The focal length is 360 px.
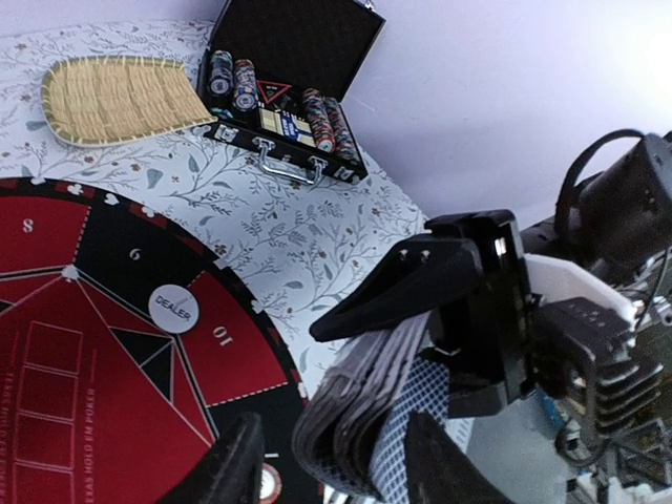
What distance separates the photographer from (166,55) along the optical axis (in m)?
0.49

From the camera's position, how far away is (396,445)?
0.10 meters

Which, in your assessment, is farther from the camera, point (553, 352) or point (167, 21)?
point (167, 21)

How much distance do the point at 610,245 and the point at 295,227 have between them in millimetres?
369

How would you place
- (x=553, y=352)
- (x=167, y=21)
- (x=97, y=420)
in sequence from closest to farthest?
1. (x=553, y=352)
2. (x=97, y=420)
3. (x=167, y=21)

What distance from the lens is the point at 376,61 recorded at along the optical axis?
67.8cm

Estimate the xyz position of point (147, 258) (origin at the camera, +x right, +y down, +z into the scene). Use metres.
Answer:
(-0.175, 0.011, 0.308)

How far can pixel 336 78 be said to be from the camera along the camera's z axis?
66.0 cm

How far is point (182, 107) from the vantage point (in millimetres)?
403

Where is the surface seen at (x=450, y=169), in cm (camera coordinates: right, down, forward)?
(25.2, -16.6, 72.6)

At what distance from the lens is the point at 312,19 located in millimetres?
562

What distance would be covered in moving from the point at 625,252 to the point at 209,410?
0.32m

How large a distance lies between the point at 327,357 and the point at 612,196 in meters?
0.32

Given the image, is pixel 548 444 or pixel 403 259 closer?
pixel 403 259

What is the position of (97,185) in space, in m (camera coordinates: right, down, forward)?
(-0.244, -0.064, 0.312)

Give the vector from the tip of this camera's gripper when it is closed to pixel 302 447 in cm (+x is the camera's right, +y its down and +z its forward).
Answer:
(-1.0, 1.4, 1.1)

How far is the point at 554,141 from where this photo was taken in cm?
60.1

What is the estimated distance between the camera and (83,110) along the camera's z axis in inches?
12.98

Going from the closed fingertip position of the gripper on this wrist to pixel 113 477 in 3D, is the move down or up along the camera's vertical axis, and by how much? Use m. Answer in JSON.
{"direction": "down", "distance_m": 0.116}

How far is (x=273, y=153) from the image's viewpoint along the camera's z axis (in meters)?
0.50

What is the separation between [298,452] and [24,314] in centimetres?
25.3

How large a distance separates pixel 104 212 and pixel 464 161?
2.162 feet

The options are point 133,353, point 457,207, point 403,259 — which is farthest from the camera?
point 457,207

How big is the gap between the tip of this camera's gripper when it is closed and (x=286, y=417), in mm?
243

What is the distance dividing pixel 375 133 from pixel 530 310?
26.31 inches

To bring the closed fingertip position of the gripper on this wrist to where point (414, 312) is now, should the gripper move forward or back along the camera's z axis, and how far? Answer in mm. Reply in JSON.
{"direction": "forward", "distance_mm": 58}

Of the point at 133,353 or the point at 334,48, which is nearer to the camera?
the point at 133,353
